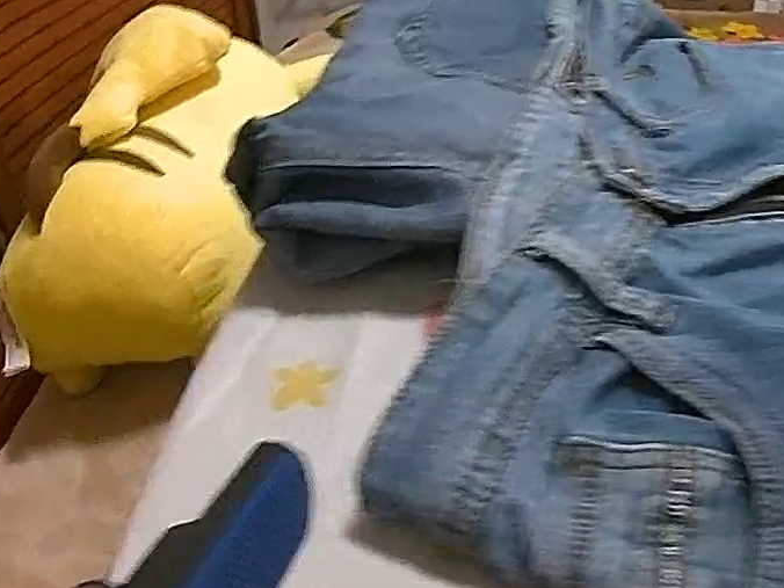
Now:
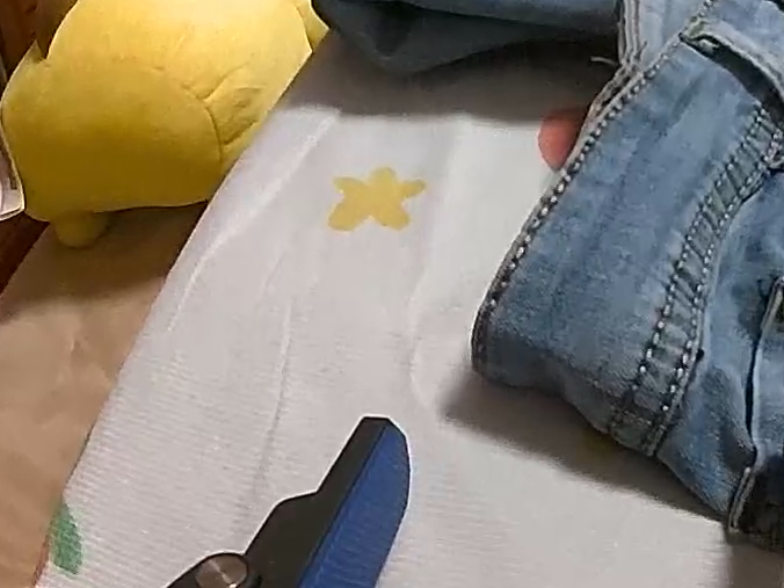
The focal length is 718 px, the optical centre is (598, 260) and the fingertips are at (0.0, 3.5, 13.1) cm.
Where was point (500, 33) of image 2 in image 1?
[389, 246]
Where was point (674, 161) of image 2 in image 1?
[494, 355]
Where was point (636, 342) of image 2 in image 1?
[452, 487]
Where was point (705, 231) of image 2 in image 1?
[518, 402]
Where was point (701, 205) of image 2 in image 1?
[513, 385]
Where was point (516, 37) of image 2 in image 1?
[402, 248]
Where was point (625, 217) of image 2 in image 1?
[450, 402]
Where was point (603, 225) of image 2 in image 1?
[434, 410]
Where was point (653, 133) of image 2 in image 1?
[481, 335]
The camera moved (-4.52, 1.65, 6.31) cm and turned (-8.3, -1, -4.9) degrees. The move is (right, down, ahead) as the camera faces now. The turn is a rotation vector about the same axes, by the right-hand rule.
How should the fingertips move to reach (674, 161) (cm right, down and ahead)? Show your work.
Match in image 1: (494, 355)
Lens distortion: small
Corrected for the turn = (494, 355) rotated by (8.3, 1, 4.9) degrees = (504, 242)
Shift in x = 504 - 674 = -170 px
Pixels from centre = 504 - 598 = -94 px
Depth = (focal length × move right - pixels from centre × move ahead) / shift = (718 × (-4.52) - (-94) × 6.31) / (-170) = (-3245.36 - (-593.14)) / (-170) = -2652.22 / (-170) = 15.6 cm
Right of the camera = (x - centre x) × depth / focal length = (674 - 598) × 15.6 / 718 = 1.7 cm
Down from the camera = (y - centre y) × depth / focal length = (161 - 260) × 15.6 / 718 = -2.2 cm
From the fingertips = (right, down, depth) - fingertips = (1.7, -2.2, 15.6) - (0.0, 3.5, 13.1) = (1.7, -5.7, 2.5) cm
Is that point where the fingertips would close? no
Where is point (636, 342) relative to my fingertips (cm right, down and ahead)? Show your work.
Match in image 1: (452, 487)
Lens distortion: small
Corrected for the turn = (452, 487) rotated by (8.3, 1, 4.9) degrees = (456, 364)
Shift in x = 456 - 636 = -180 px
Pixels from centre = 456 - 598 = -142 px
Depth = (focal length × move right - pixels from centre × move ahead) / shift = (718 × (-4.52) - (-142) × 6.31) / (-180) = (-3245.36 - (-896.02)) / (-180) = -2349.34 / (-180) = 13.1 cm
Right of the camera = (x - centre x) × depth / focal length = (636 - 598) × 13.1 / 718 = 0.7 cm
Down from the camera = (y - centre y) × depth / focal length = (342 - 260) × 13.1 / 718 = 1.5 cm
From the fingertips = (right, down, depth) - fingertips = (0.7, 1.5, 13.1) - (0.0, 3.5, 13.1) = (0.7, -2.0, 0.0) cm
Is that point where the fingertips would close? no
